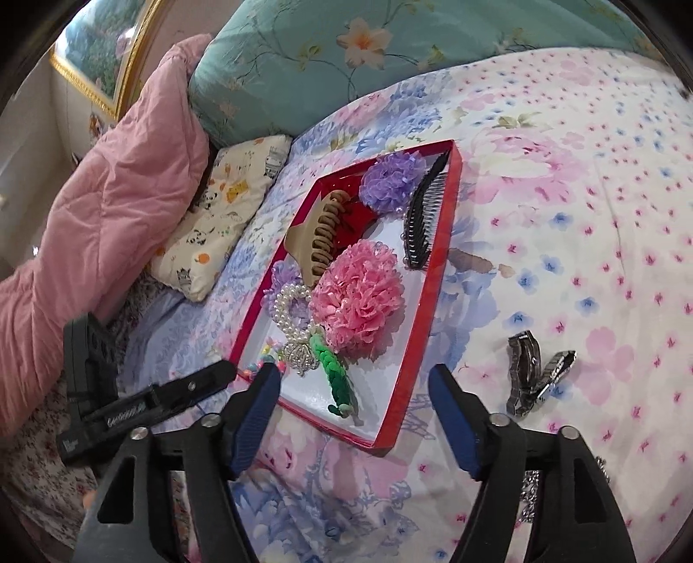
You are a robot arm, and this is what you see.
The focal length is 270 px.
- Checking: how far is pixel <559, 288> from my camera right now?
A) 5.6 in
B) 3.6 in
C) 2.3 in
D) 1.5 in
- A
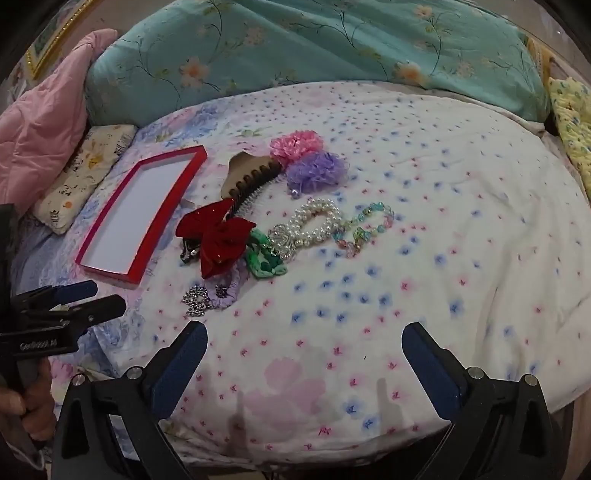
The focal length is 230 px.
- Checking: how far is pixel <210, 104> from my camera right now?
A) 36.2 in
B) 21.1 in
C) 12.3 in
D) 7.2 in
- B
